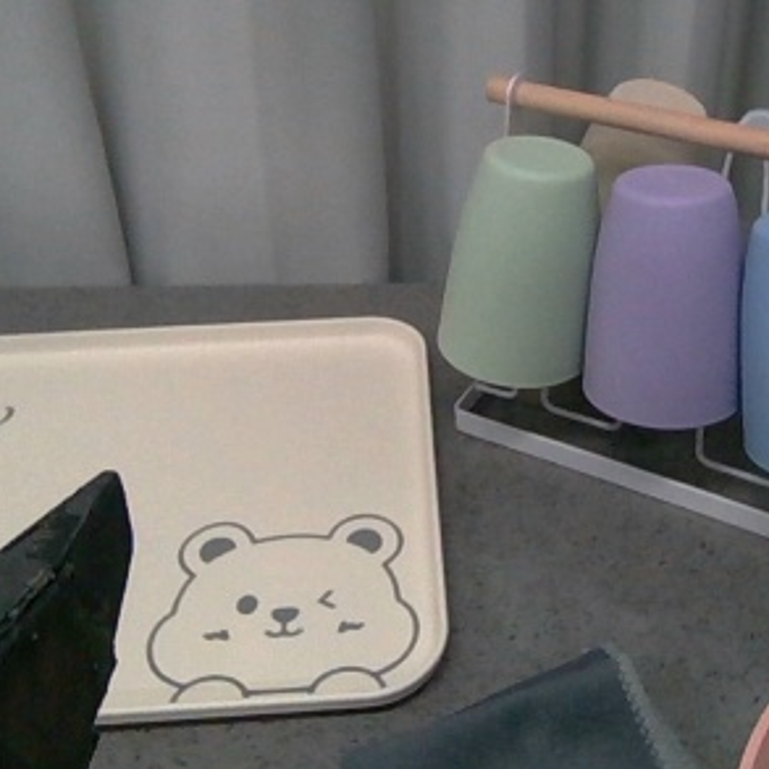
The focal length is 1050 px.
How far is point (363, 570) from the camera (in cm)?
47.2
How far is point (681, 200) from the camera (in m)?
0.445
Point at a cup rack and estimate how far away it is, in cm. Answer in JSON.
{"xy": [702, 473], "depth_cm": 51.4}
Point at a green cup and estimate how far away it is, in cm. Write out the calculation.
Pixel: (515, 297)
Edge pixels: (505, 384), (534, 136)
Size in the image = √((534 − 505)² + (384 − 136)²) = 250 px
True size ≈ 11.9 cm
Distance from the camera = focal length × true size ÷ size in the image = 1050 × 11.9 ÷ 250 = 50.0 cm
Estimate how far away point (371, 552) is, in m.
0.484
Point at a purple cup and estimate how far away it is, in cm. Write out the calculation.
Pixel: (660, 358)
Edge pixels: (658, 429), (669, 166)
Size in the image = √((669 − 658)² + (429 − 166)²) = 263 px
True size ≈ 11.7 cm
Distance from the camera = focal length × true size ÷ size in the image = 1050 × 11.7 ÷ 263 = 46.7 cm
